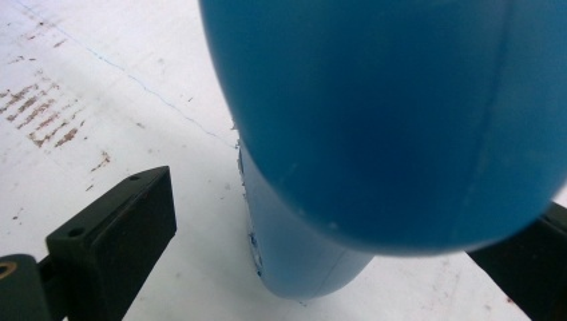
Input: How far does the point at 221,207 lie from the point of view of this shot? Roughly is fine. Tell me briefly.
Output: The estimated depth of the point at 221,207 from the camera is 0.18 m.
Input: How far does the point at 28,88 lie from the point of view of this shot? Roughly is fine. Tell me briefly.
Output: The estimated depth of the point at 28,88 from the camera is 0.21 m.
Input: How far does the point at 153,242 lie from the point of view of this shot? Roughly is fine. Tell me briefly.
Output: The estimated depth of the point at 153,242 from the camera is 0.08 m.
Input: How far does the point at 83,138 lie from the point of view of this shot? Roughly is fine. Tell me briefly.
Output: The estimated depth of the point at 83,138 from the camera is 0.20 m.
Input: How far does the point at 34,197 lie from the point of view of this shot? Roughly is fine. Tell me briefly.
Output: The estimated depth of the point at 34,197 from the camera is 0.18 m.
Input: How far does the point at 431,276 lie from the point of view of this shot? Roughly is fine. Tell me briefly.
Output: The estimated depth of the point at 431,276 from the camera is 0.17 m.
